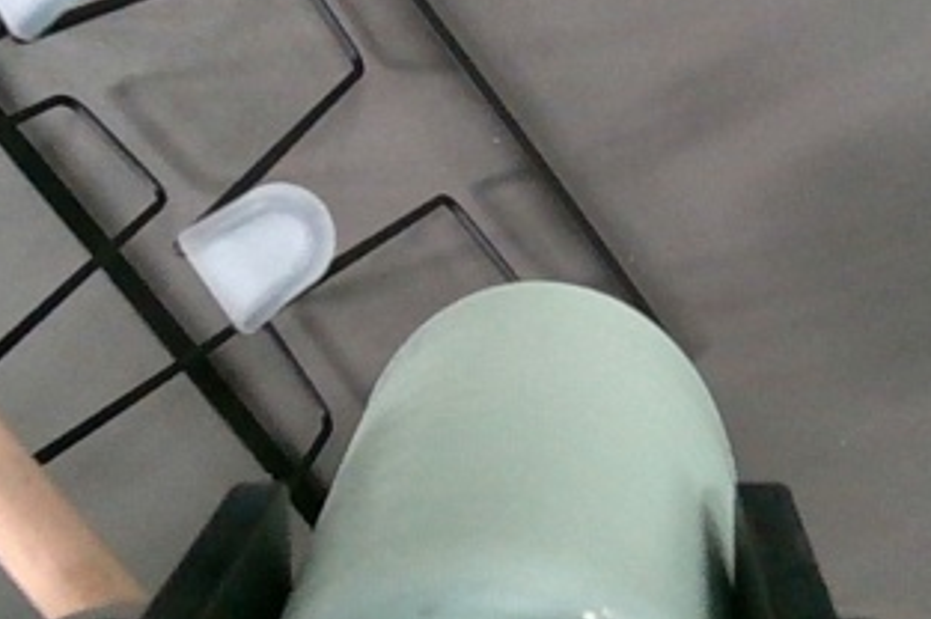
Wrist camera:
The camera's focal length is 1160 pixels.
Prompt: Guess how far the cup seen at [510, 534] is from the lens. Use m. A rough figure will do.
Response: 0.13 m.

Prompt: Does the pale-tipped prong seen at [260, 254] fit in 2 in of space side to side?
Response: Yes.

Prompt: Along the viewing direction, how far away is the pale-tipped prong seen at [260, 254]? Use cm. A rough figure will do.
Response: 20 cm.

